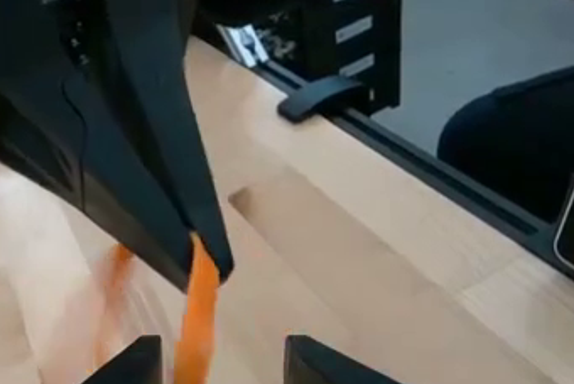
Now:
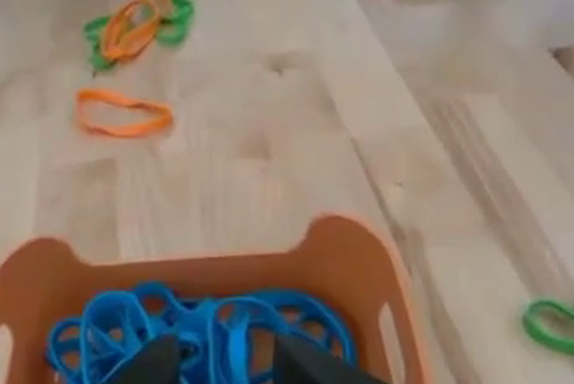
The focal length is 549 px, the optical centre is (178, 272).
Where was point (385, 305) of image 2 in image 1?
out of view
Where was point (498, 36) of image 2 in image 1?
hidden
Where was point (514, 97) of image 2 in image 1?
hidden
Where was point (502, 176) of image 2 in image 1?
hidden
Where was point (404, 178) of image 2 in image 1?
out of view
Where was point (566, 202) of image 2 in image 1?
[249, 381]
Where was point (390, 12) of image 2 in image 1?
hidden
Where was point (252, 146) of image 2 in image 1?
out of view
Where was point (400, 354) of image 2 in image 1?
out of view
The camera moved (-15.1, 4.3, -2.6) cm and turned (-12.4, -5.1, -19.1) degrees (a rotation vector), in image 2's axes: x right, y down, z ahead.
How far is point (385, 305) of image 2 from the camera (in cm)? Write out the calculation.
Same point in image 1: out of view, so can't triangulate
Depth by eye ≈ 20.1 cm
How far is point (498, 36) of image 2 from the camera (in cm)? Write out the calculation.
Same point in image 1: hidden, so can't triangulate
Depth by eye ≈ 35.9 cm
